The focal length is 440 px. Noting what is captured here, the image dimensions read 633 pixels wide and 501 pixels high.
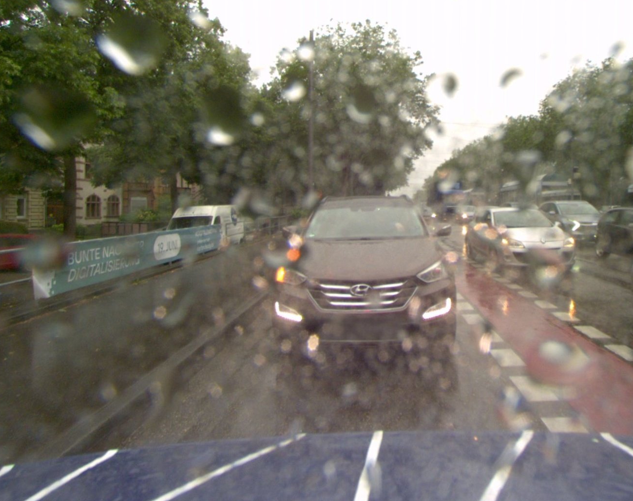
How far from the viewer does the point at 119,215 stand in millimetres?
49707

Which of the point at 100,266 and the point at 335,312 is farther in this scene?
the point at 100,266

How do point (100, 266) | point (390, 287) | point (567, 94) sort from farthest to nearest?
point (567, 94) > point (100, 266) > point (390, 287)

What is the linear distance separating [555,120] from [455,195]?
1391 inches

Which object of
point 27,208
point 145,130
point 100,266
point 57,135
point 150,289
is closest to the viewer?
point 100,266

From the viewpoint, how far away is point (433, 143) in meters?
45.6

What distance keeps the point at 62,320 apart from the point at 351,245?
414 centimetres

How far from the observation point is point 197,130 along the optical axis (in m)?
30.3

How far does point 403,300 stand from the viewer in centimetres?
400

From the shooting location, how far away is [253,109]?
36429 millimetres

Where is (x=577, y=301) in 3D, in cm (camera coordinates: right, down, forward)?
(440, 87, 696)

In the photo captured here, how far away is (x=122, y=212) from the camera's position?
1998 inches

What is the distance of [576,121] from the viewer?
161 feet

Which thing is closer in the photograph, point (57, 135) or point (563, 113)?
point (57, 135)

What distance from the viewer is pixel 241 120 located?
30066mm

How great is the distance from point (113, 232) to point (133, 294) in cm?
3656

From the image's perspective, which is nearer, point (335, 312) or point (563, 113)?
point (335, 312)

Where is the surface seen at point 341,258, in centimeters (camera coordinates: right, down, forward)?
(31, 8, 480)

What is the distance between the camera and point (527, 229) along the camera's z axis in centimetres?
980

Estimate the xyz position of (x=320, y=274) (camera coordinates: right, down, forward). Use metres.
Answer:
(0.09, 0.23, 4.41)

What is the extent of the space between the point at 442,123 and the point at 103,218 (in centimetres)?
3379

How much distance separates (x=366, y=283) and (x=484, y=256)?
23.9 feet

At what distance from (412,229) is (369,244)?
1.09 m
